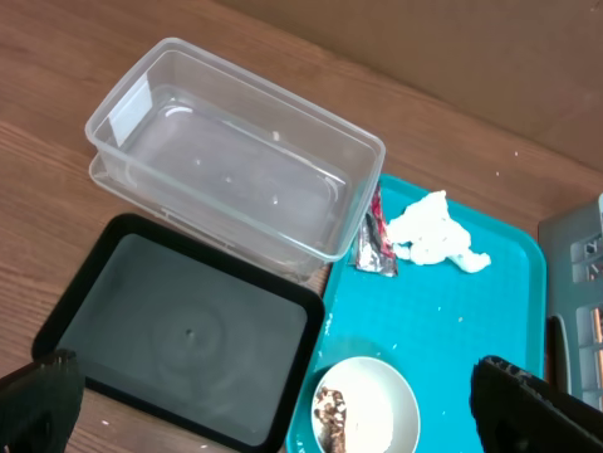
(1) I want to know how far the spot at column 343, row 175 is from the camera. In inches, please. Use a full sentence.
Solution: Relative to the camera, the spot at column 343, row 175 sits at a depth of 23 in.
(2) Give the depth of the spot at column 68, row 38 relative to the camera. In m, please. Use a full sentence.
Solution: The spot at column 68, row 38 has a depth from the camera of 0.58 m.
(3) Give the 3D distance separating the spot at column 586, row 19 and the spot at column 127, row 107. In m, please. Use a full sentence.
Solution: Taking depth into account, the spot at column 586, row 19 and the spot at column 127, row 107 are 0.60 m apart.
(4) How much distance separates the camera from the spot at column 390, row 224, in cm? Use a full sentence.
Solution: The estimated depth of the spot at column 390, row 224 from the camera is 59 cm.
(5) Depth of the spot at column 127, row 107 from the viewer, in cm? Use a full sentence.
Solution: The camera sees the spot at column 127, row 107 at a depth of 48 cm.
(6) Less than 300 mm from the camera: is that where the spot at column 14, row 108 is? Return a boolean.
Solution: False
